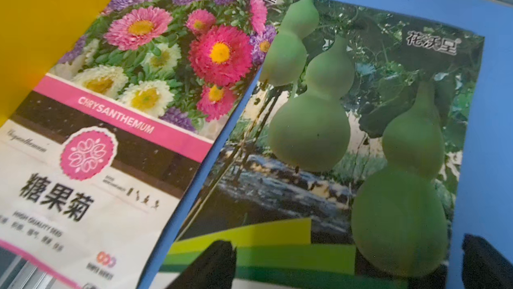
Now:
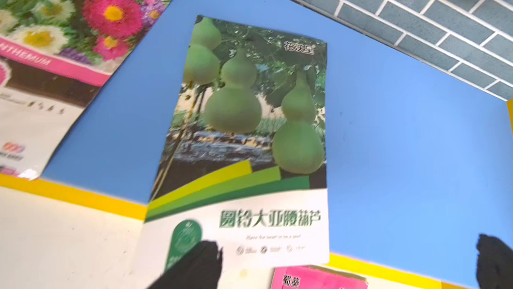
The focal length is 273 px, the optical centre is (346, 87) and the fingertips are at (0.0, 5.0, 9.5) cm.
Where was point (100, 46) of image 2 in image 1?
[204, 100]
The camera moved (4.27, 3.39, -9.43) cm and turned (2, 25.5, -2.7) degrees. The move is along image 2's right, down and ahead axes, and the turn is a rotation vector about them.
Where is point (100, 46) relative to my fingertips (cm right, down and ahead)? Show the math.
Same point in image 1: (204, 100)
Lens distortion: small
Without the rotation = (204, 100) rotated by (-2, -25.5, 2.7) degrees = (-18, 104)
Disparity in x = -18 - 100 = -118 px
Pixels from centre = -18 - 346 = -364 px
Depth = (focal length * move right - pixels from centre * move ahead) / disparity = (273 * 4.27 - (-364) * (-9.43)) / (-118) = (1165.71 - 3432.52) / (-118) = -2266.81 / (-118) = 19.2 cm
Right of the camera = (x - centre x) * depth / focal length = (100 - 346) * 19.2 / 273 = -17.3 cm
Down from the camera = (y - centre y) * depth / focal length = (46 - 87) * 19.2 / 273 = -2.9 cm
Offset = (right, down, depth) - fingertips = (-17.3, -2.9, 19.2) - (0.0, 5.0, 9.5) = (-17.3, -7.9, 9.7) cm
If I closed now, would that point be between the fingertips? no
